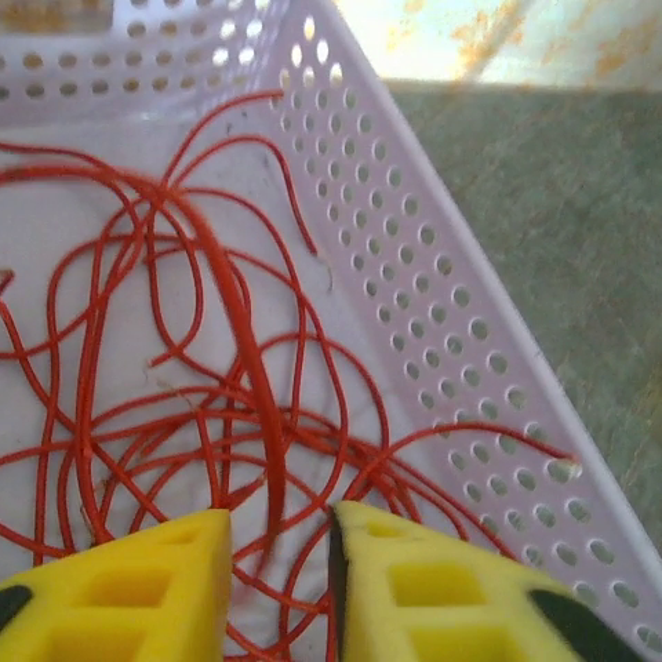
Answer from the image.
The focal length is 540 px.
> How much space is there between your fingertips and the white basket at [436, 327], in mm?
155
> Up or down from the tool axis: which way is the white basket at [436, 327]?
down
